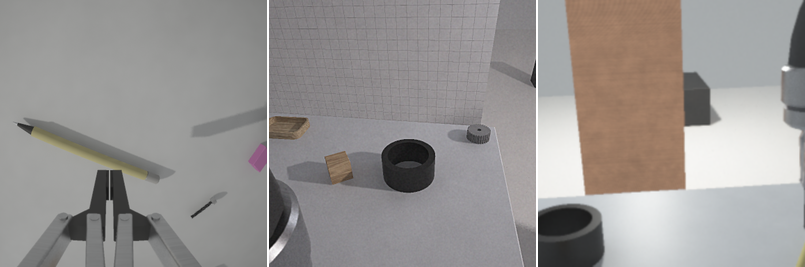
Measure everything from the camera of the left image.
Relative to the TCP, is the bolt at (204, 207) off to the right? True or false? True
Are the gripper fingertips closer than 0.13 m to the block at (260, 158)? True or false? False
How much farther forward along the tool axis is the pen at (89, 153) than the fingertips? About 32 mm
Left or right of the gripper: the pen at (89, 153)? Left
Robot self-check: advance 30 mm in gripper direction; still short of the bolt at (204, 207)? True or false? True
